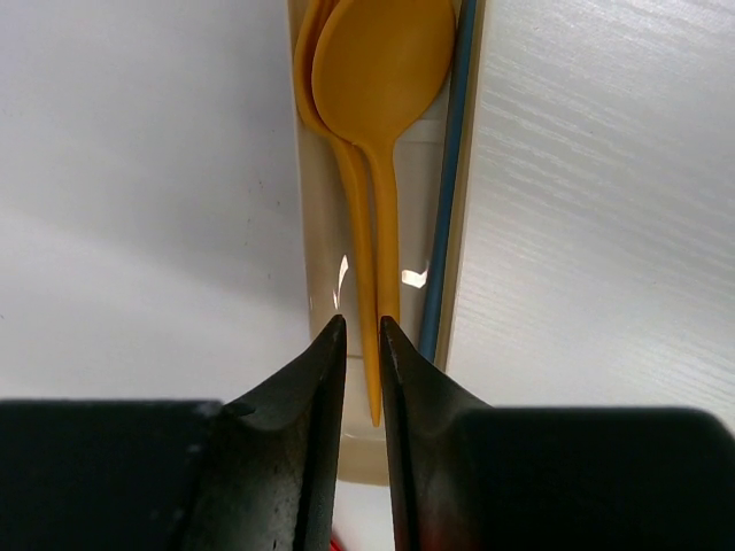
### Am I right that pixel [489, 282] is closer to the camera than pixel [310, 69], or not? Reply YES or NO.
NO

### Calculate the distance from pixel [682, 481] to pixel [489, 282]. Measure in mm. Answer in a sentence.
It comes to 133 millimetres.

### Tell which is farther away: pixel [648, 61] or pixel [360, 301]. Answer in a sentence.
Pixel [360, 301], it's more distant.

